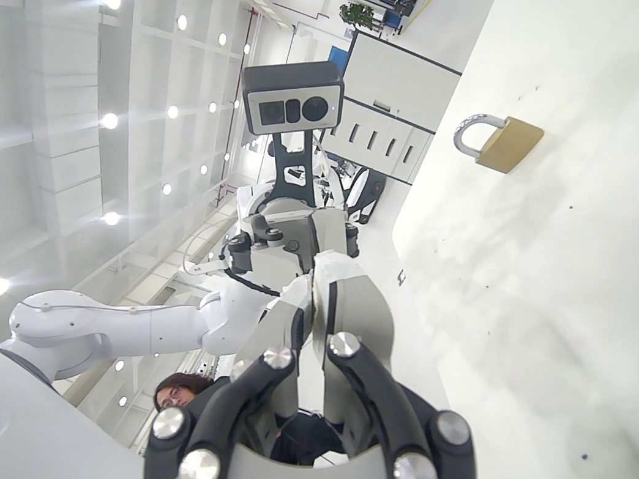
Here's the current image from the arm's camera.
Work out how long the brass padlock is. Report lengths in millimetres. A rough figure will do. Say it as you would aloud.

sixty-three millimetres

Tell me how far into the scene the brass padlock sits, measured from the camera. Report lengths in millimetres. A rough figure will do. Say it as you would aloud.

two hundred forty millimetres

Would you mind estimating how wide the brass padlock is in millimetres? A rough figure will do. Say it as you would aloud.

forty millimetres

